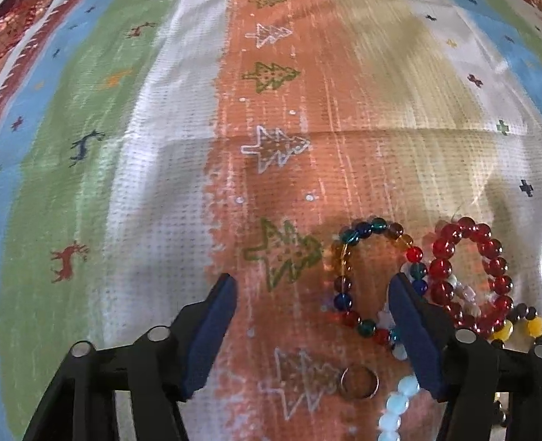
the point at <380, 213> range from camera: 157 mm
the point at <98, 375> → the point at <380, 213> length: 156 mm
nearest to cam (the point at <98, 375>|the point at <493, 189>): The point at <98, 375>
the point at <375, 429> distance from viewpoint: 113 mm
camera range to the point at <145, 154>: 175 mm
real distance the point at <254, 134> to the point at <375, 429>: 188 mm
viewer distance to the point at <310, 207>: 160 mm
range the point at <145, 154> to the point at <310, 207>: 113 mm
